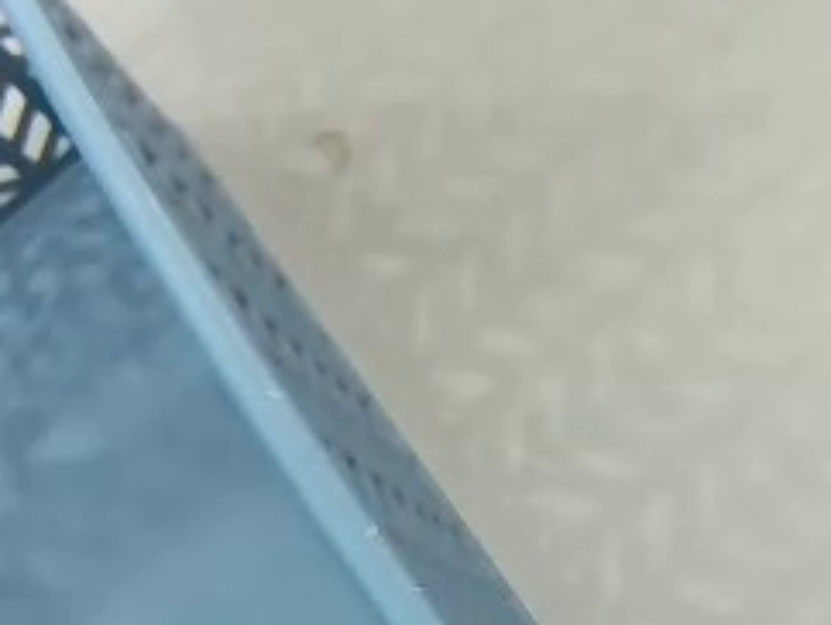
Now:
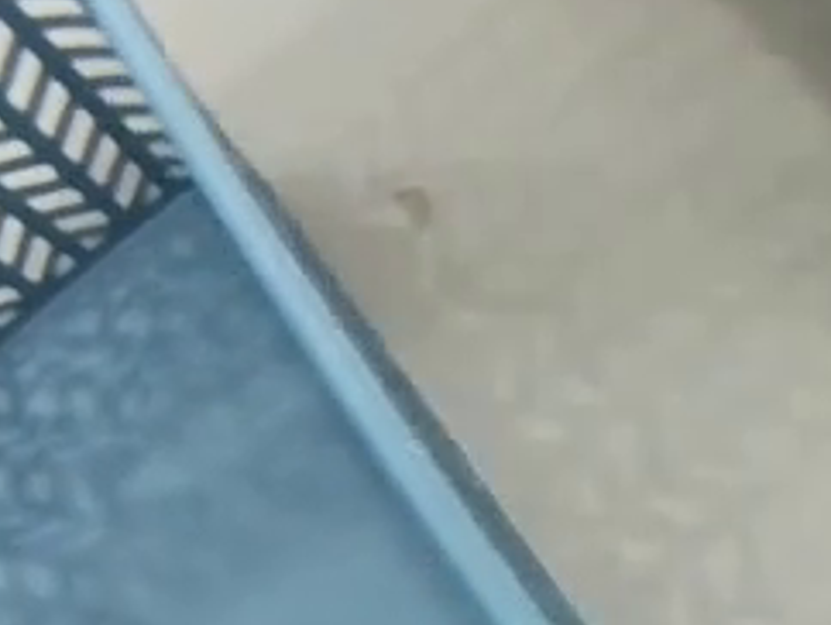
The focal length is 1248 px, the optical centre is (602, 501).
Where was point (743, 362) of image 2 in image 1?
[679, 306]
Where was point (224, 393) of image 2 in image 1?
[137, 351]
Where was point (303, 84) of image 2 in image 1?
[221, 28]
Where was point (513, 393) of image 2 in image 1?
[436, 343]
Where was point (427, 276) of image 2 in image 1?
[346, 223]
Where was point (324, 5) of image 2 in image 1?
out of view
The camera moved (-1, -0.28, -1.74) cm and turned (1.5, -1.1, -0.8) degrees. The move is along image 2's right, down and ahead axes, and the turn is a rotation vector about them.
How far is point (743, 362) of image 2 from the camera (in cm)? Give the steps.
Same point in image 1: (679, 306)
Lens distortion: small
Corrected for the turn = (679, 306) rotated by (-1.5, 1.1, 0.8) degrees = (705, 340)
Shift in x = 705 − 743 = -38 px
Pixels from centre = 705 − 602 = 103 px
Depth = (focal length × move right − pixels from centre × move ahead) ÷ shift = (1248 × (-1) − 103 × (-1.74)) ÷ (-38) = (-1248 − (-179.22)) ÷ (-38) = -1068.78 ÷ (-38) = 28.1 cm
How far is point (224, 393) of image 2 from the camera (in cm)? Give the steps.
Same point in image 1: (137, 351)
Lens distortion: too large to triangulate
Depth ≈ 29.5 cm
